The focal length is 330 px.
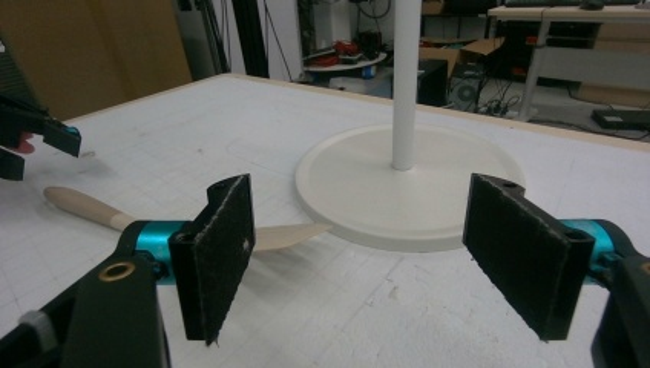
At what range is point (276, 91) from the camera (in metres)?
0.61

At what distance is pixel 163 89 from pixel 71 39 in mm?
468

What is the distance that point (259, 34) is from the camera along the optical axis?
1.53 meters

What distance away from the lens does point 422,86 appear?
1671 mm

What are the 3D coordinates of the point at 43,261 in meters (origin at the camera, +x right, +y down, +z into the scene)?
(-0.223, 0.062, 0.262)

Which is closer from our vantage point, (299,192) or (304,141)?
(299,192)

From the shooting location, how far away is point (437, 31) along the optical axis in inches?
123.11

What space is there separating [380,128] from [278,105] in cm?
21.3

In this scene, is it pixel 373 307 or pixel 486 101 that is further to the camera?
pixel 486 101

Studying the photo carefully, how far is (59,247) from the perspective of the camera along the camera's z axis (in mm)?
275

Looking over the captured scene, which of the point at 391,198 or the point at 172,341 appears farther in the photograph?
the point at 391,198

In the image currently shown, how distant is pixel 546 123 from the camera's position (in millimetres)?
1892

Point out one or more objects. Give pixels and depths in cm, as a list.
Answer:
- spatula (83,207): 29.9 cm

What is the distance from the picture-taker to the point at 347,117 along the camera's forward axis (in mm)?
468

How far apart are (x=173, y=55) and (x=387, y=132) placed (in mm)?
1909

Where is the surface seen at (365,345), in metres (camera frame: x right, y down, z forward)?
(0.022, 0.089, 0.182)

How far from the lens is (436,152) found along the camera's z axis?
336 mm

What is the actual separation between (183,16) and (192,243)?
2.59 metres
